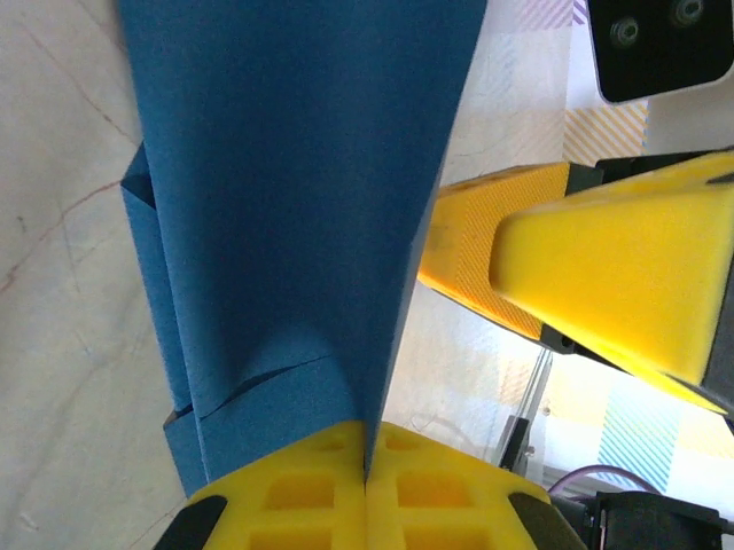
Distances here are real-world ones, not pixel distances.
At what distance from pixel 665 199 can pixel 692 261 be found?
1.1 cm

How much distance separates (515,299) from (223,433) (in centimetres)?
6.3

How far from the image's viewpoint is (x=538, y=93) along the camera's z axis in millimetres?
339

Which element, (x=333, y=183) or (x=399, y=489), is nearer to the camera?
(x=399, y=489)

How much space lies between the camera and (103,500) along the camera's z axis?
0.072m

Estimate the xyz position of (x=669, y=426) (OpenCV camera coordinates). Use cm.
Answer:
(41.4, 20.2, 59.7)

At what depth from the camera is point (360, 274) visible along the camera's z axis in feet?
0.320

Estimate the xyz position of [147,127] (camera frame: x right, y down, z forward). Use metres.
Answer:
(-0.032, -0.023, 0.068)

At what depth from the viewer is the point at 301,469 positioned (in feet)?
0.234

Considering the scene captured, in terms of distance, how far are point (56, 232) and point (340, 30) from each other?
61 millimetres

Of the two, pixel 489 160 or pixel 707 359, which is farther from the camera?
pixel 489 160

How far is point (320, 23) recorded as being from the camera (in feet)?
0.275

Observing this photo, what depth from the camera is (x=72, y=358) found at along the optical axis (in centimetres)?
6.5

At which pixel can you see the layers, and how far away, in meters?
[298,206], 0.091 meters

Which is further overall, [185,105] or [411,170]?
[411,170]

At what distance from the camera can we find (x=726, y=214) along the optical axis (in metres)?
0.071

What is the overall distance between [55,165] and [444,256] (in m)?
0.094

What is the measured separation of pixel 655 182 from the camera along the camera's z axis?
8.8 centimetres
